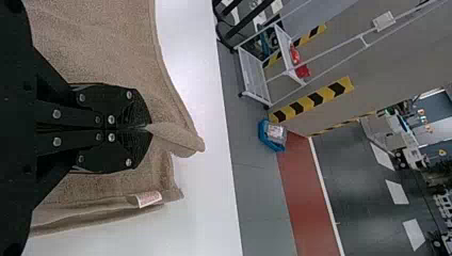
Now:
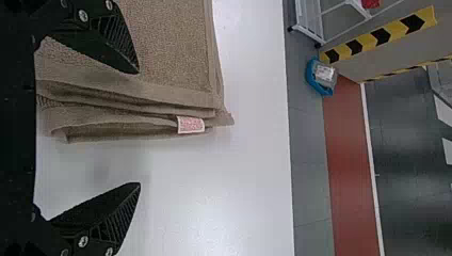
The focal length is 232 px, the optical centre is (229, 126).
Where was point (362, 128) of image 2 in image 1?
[316, 178]
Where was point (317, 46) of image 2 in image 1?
[266, 108]
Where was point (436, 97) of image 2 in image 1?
[372, 144]
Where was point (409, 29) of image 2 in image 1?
[336, 93]
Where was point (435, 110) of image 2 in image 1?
[374, 155]
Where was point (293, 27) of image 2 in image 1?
[243, 93]
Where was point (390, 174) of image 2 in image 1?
[349, 220]
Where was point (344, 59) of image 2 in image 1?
[290, 118]
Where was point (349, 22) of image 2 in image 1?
[289, 88]
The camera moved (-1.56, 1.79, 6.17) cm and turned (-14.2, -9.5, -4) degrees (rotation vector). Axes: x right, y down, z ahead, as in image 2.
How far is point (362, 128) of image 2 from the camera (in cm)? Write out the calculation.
In image 1: (316, 178)
Lens distortion: small
Without the rotation = (316, 178) rotated by (14.2, 9.5, 4) degrees = (358, 129)
Shift in x = 358 − 362 = -4 px, too small to triangulate
Depth ≈ 248.1 cm
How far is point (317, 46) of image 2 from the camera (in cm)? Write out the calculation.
In image 1: (266, 108)
Lens distortion: small
Without the rotation = (266, 108) rotated by (14.2, 9.5, 4) degrees = (314, 50)
Shift in y = 50 − 46 = 4 px, too small to triangulate
Depth ≈ 211.8 cm
